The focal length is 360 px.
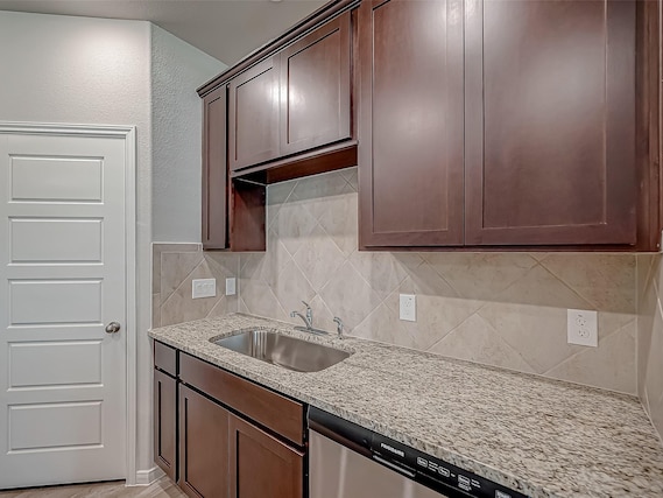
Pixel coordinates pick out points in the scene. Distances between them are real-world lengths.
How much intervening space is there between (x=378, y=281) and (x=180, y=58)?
6.44 feet

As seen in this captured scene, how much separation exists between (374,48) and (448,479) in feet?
4.91

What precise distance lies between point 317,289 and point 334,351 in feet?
1.40

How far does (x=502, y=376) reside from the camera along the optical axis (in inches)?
55.7

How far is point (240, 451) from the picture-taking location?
5.07ft

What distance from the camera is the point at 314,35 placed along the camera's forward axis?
5.59ft

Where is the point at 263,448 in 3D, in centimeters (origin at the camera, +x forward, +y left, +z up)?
(143, 27, -79)

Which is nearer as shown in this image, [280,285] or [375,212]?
[375,212]

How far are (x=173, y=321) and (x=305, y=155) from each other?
1402 mm

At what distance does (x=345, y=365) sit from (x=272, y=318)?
102cm

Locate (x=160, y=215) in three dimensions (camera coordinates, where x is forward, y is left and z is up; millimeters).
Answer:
(2267, 1097, 215)

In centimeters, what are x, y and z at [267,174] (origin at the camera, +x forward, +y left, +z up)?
(222, 40, 46)

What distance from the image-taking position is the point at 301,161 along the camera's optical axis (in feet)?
5.98

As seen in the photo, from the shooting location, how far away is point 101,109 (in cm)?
213

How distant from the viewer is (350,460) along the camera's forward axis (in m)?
1.14

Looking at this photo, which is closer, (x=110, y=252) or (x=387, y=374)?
(x=387, y=374)

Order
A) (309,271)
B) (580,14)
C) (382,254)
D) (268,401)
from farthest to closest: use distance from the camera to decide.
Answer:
(309,271), (382,254), (268,401), (580,14)

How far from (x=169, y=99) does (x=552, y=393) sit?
8.36ft

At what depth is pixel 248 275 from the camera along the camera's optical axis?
2.60 m

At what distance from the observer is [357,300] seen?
1.97m

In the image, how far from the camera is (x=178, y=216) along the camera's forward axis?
2.37 m

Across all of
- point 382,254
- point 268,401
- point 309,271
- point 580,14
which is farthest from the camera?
point 309,271

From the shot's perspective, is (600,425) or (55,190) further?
(55,190)
